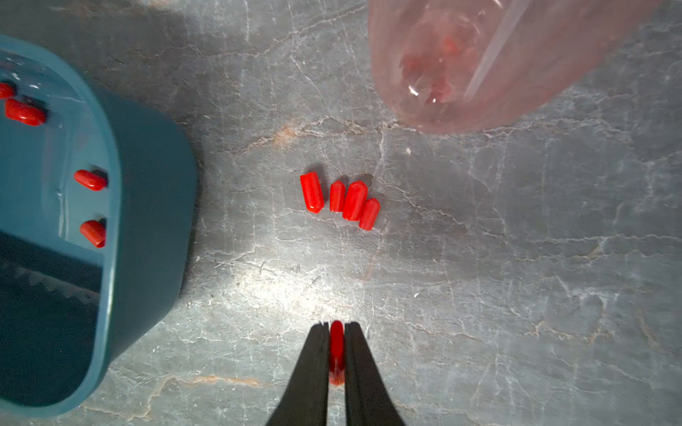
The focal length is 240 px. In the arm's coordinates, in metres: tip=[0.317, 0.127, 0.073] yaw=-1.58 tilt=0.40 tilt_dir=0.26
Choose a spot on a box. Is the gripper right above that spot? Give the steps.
Box: at (147, 192)
Where the gripper would land: (348, 280)
Offset right in the picture ≈ -0.093 m
Offset up in the picture ≈ 0.055 m
Picture right, in the arm's axes = (cos(yaw), sin(yaw)) = (cos(-1.58), sin(-1.58)) = (-0.009, -1.000)
Picture up, in the arm's axes = (-sin(yaw), cos(yaw)) = (1.000, -0.009)
Move = offset right × picture right + offset up × picture up = -0.093 × (-0.009, -1.000) + 0.055 × (1.000, -0.009) = (0.056, 0.093) m
Goal = tip + move = (0.317, 0.127) + (0.056, 0.093) = (0.373, 0.220) m
Distance to move = √(0.056² + 0.093²) = 0.109 m
Lined up (within 0.02 m)? 0.109 ≥ 0.02, so no
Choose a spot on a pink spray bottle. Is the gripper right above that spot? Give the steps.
Pink spray bottle: at (480, 66)
Where the gripper would land: (348, 280)
Offset right in the picture ≈ 0.073 m
Offset up in the picture ≈ 0.120 m
Picture right, in the arm's axes = (cos(yaw), sin(yaw)) = (cos(-1.58), sin(-1.58)) = (-0.009, -1.000)
Picture up, in the arm's axes = (-sin(yaw), cos(yaw)) = (1.000, -0.009)
Move = offset right × picture right + offset up × picture up = 0.073 × (-0.009, -1.000) + 0.120 × (1.000, -0.009) = (0.119, -0.074) m
Goal = tip + move = (0.317, 0.127) + (0.119, -0.074) = (0.436, 0.053) m
Distance to move = √(0.119² + (-0.074)²) = 0.140 m
Lined up (within 0.02 m)? 0.140 ≥ 0.02, so no
